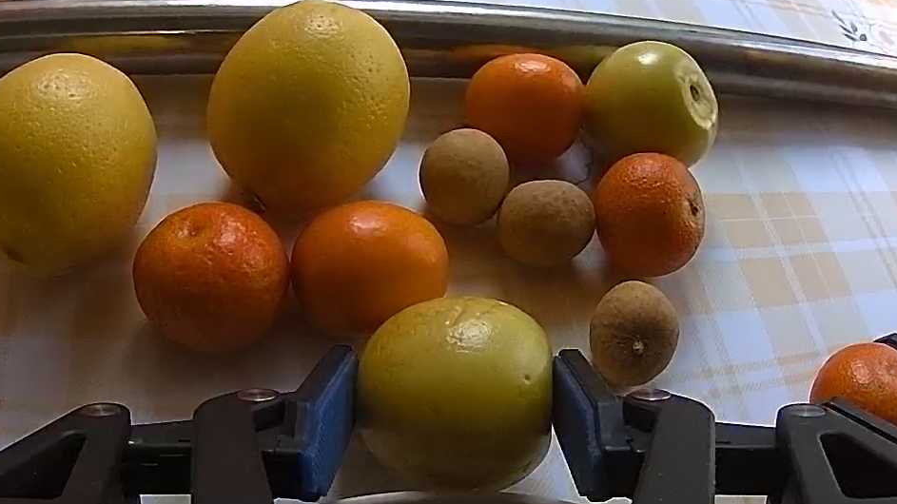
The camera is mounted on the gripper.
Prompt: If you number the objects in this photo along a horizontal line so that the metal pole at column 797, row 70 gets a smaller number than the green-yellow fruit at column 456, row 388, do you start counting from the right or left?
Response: right

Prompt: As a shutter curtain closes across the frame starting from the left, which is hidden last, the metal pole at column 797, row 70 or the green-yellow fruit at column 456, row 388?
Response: the metal pole

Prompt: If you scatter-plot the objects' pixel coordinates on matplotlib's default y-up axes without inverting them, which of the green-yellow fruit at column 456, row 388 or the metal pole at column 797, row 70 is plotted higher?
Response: the green-yellow fruit

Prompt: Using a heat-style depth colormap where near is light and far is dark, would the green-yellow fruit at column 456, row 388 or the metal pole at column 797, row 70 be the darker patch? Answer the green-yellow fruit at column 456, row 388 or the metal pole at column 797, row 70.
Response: the metal pole

